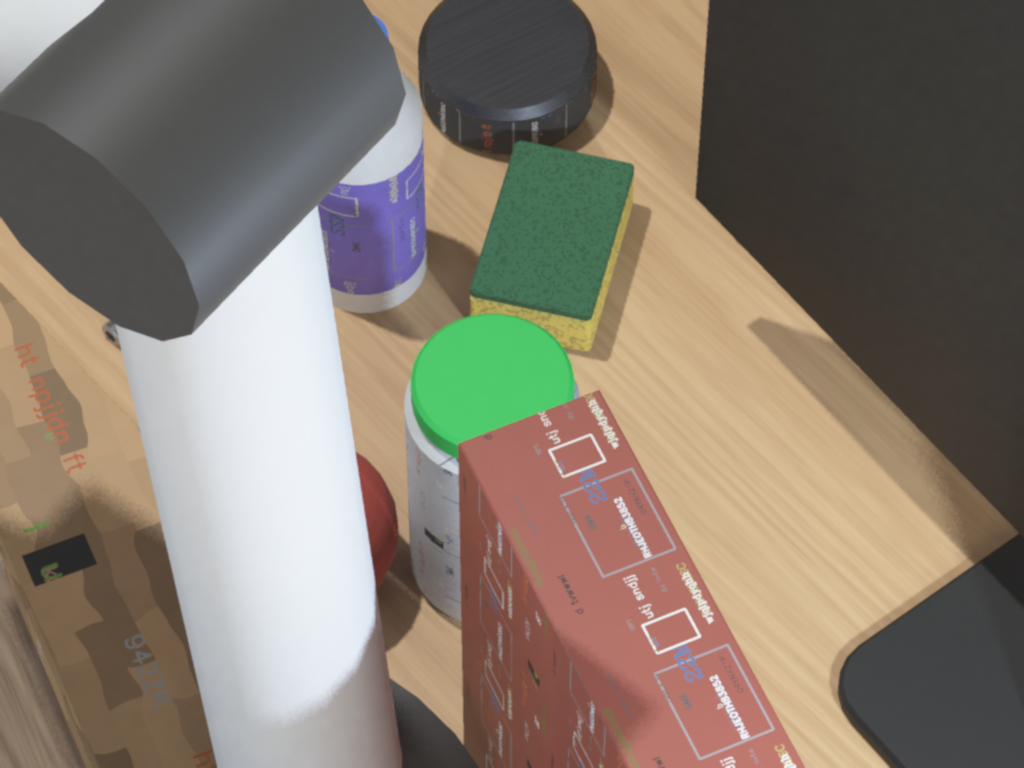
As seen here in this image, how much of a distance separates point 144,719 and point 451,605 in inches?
5.60

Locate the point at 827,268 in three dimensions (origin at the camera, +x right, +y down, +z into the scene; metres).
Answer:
(0.134, -0.049, 1.704)

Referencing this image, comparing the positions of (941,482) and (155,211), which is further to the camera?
(941,482)

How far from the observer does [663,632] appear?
1.43 metres

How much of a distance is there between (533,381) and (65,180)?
0.48 metres

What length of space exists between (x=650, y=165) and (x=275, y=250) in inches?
26.24

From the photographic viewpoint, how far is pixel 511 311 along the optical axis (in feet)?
5.99

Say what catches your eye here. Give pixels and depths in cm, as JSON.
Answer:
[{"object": "sponge", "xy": [554, 240], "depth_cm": 183.3}]

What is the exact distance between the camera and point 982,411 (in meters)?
1.65

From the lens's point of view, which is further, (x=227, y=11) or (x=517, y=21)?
(x=517, y=21)

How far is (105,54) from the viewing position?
3.915 feet

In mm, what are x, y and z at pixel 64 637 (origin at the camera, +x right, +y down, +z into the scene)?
(-197, 111, 1759)

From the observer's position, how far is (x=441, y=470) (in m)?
1.66

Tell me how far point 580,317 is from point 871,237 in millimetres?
202

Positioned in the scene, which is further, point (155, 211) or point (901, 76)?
point (901, 76)

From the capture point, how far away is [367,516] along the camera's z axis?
171.7 centimetres

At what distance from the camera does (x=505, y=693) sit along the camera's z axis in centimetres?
154.9

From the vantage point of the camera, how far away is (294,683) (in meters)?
1.45
